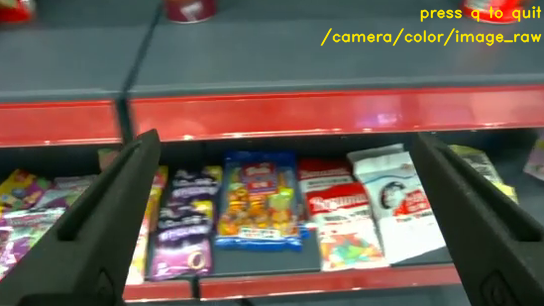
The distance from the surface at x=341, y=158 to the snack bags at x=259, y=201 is 23 cm.
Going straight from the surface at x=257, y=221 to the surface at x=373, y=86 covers 40 cm.
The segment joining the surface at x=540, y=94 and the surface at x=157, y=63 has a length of 37 cm.
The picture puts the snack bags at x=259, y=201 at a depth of 66 cm.
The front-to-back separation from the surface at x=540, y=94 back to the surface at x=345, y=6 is 12 cm.
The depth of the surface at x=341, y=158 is 76 cm.
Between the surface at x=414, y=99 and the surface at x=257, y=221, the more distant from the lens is the surface at x=257, y=221.
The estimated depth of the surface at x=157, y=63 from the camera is 33 cm.
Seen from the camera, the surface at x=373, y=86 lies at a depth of 30 cm.
